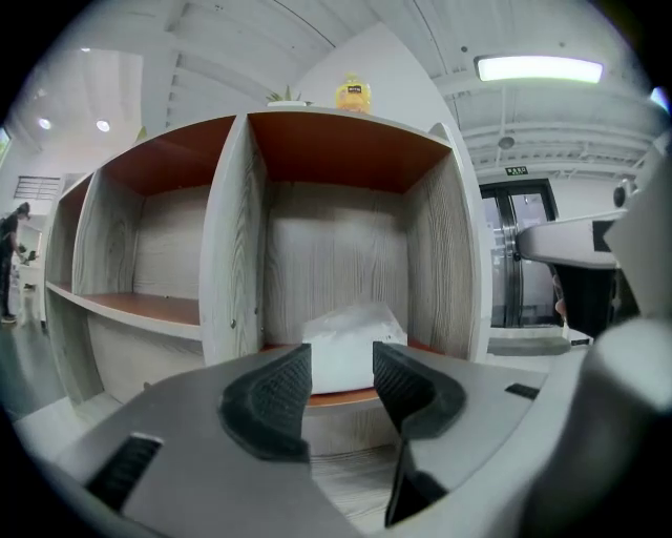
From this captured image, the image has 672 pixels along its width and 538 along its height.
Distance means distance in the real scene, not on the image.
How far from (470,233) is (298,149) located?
0.23m

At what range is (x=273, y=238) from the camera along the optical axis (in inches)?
9.16

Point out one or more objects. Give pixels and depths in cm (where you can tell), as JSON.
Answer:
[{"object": "yellow bottle", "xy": [354, 96]}, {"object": "grey wood-grain shelf", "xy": [232, 243], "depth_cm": 12.7}, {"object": "green sign", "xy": [515, 171]}]

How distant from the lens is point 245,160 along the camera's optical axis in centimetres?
12.9

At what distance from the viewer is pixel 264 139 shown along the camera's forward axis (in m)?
0.15

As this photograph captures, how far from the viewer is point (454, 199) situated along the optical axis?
0.16 m

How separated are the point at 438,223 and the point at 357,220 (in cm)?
12.5

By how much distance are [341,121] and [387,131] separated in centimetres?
5.3

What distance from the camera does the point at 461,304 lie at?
0.15m

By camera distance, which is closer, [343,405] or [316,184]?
[343,405]

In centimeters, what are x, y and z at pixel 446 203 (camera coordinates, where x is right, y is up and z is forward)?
(13.9, 8.3, 17.2)

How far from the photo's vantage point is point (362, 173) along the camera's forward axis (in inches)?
8.78

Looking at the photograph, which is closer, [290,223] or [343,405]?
[343,405]

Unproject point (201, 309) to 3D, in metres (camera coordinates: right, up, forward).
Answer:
(-0.101, -0.031, 0.092)

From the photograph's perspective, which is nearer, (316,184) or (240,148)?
(240,148)

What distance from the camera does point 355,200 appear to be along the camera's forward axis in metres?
0.26

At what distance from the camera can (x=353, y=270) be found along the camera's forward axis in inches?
9.86

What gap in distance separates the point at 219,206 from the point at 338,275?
0.596ft
